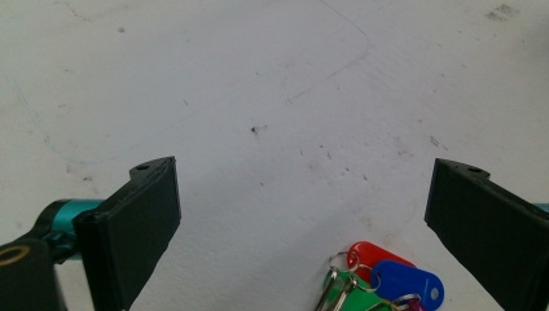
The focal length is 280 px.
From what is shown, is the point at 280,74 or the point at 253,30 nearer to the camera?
the point at 280,74

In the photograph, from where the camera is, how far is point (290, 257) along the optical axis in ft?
0.554

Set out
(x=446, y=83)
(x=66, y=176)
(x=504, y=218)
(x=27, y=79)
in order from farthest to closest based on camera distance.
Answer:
(x=446, y=83) > (x=27, y=79) > (x=66, y=176) > (x=504, y=218)

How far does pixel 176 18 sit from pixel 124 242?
253mm

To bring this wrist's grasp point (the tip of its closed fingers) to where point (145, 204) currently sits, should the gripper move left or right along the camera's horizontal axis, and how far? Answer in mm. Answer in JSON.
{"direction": "left", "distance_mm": 45}

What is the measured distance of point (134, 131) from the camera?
19.8cm

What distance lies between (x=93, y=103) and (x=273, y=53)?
151 mm

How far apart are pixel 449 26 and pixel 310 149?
0.801ft

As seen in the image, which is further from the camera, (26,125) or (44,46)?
(44,46)

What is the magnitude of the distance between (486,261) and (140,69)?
0.245 metres

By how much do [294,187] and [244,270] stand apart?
0.062 meters

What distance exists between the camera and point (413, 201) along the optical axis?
19.7 centimetres

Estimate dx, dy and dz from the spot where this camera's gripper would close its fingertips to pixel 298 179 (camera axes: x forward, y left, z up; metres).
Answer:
(0.082, -0.007, -0.011)

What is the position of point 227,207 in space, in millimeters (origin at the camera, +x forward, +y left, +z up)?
(179, 29, -34)

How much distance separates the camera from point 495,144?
0.233m

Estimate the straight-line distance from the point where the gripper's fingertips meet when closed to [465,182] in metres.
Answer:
0.055

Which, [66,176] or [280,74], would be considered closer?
[66,176]

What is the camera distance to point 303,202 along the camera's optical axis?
0.612ft

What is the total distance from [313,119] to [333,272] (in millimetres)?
113

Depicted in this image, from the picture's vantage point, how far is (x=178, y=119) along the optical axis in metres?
0.207

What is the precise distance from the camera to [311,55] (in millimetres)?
259

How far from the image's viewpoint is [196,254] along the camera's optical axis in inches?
6.41

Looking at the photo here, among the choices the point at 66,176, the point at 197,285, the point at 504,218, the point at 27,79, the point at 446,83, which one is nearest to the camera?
the point at 504,218

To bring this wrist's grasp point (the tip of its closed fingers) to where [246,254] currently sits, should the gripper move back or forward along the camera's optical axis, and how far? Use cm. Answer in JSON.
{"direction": "forward", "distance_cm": 5.4}

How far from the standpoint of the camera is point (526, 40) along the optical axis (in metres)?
0.315

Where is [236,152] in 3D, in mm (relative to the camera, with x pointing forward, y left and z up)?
(199, 26, 2)

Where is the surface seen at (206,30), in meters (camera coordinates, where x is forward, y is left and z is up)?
(0.259, 0.062, 0.115)
